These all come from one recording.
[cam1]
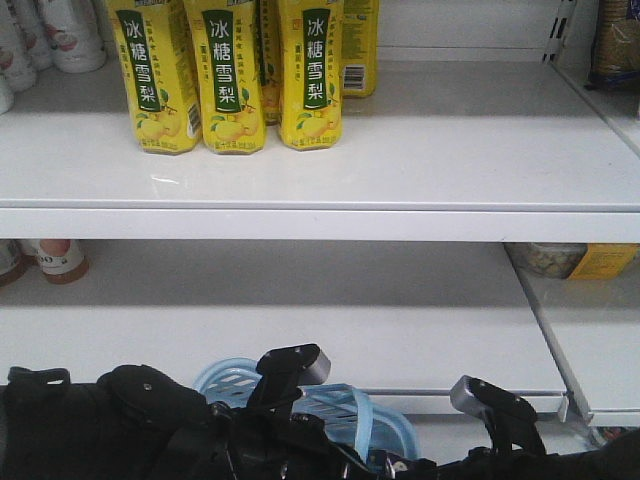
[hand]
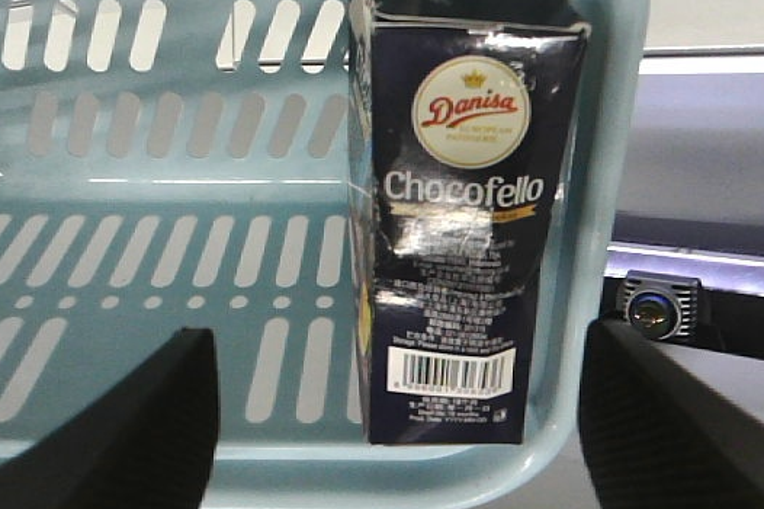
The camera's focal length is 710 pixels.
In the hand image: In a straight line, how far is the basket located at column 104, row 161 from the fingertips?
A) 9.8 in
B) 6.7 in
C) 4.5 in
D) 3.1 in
A

